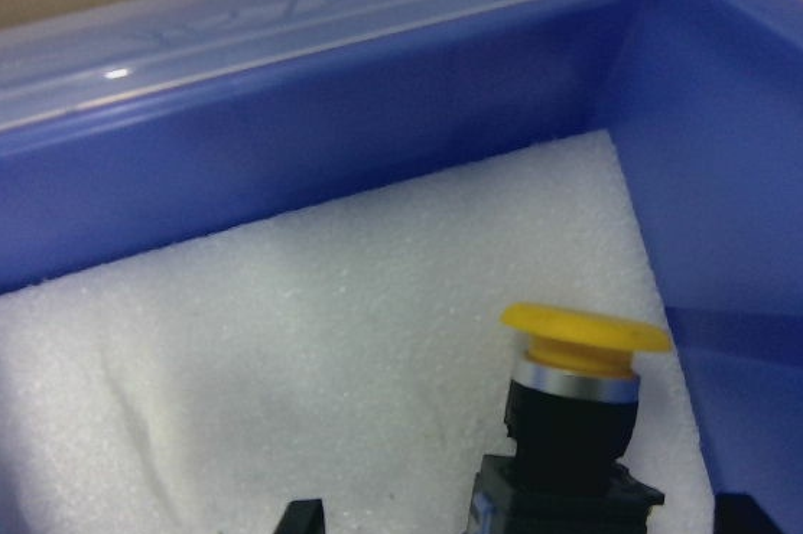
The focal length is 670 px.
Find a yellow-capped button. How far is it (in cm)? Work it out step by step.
Pixel: (589, 344)
Endpoints: (578, 373), (590, 312)
Size in the image = sqrt((590 - 578)**2 + (373 - 312)**2) = 62 px
True size ~ 1.3 cm
Distance = focal length * true size / size in the image = 670 * 1.3 / 62 = 14.0 cm
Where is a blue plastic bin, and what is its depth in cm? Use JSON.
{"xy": [178, 116], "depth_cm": 12.6}
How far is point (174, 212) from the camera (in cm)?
15.0
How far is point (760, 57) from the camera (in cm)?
11.5
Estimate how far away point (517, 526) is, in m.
0.138
